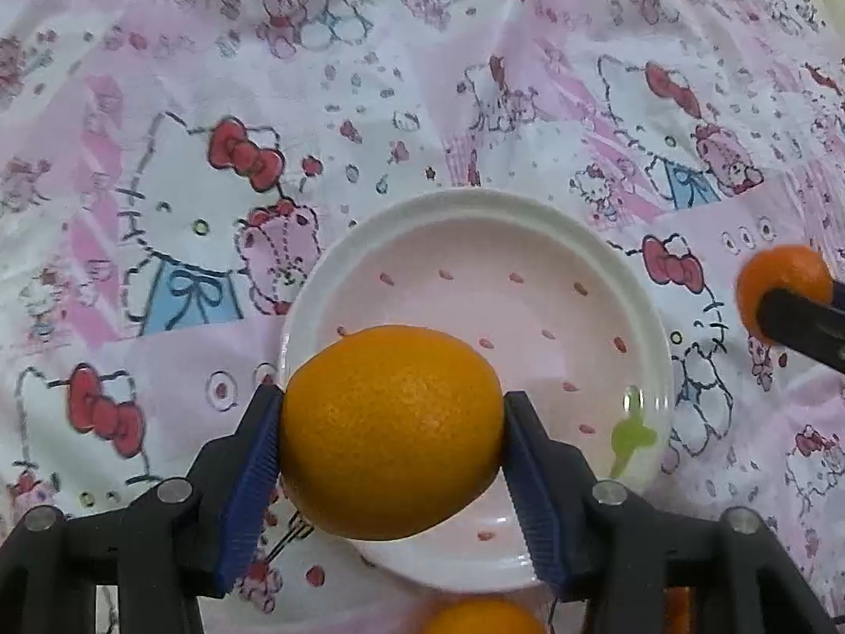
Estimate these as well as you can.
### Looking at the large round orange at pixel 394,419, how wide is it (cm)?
5.0 cm.

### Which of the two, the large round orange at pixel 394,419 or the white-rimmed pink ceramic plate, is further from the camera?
The white-rimmed pink ceramic plate.

